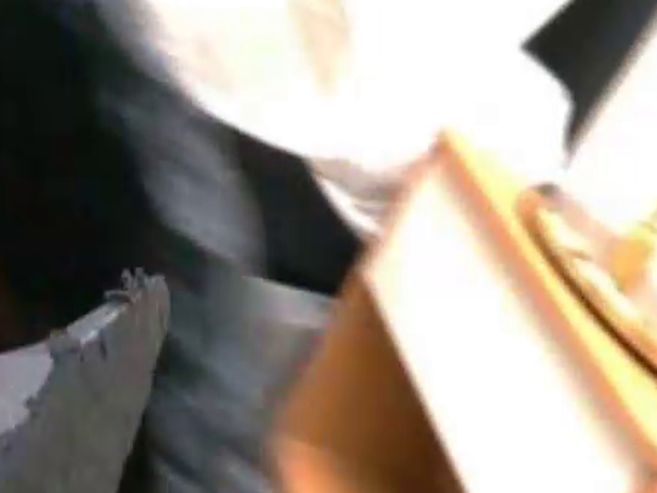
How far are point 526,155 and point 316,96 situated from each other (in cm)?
42.4

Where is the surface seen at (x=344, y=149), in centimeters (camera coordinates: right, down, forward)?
(2.2, -8.5, 85.7)

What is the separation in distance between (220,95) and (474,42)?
0.359 meters

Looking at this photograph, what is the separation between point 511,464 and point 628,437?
0.371 feet

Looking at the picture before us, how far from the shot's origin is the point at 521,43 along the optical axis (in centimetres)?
99.9

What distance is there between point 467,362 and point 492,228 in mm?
102

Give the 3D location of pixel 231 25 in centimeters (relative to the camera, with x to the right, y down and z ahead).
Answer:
(-8.7, -15.1, 68.4)

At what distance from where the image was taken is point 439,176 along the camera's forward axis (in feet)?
2.522

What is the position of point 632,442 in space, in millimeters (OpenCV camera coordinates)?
(240, 115, 538)

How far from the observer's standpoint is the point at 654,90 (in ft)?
3.204

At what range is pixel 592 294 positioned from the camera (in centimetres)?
64.6

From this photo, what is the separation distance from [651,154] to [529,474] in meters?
0.507

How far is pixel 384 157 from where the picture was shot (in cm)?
88.6

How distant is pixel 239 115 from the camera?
72.6 centimetres

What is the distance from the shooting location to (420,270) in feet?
2.502

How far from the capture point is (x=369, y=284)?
0.826m

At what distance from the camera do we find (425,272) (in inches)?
29.78
